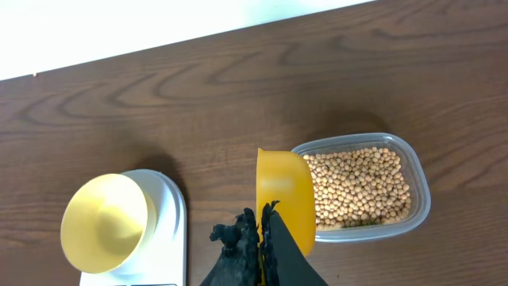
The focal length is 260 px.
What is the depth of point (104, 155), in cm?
45.1
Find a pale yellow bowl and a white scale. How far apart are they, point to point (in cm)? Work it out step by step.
Pale yellow bowl: at (108, 222), depth ≈ 36.4 cm
White scale: at (155, 269), depth ≈ 34.9 cm
Offset across the image ≈ 9.5 cm
Depth offset = 36.4 - 34.9 = 1.5 cm
Straight-line distance = √(offset across the image² + depth offset²) = √(9.5² + 1.5²) = 9.6 cm
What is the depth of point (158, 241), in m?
0.347
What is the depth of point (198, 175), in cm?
40.9
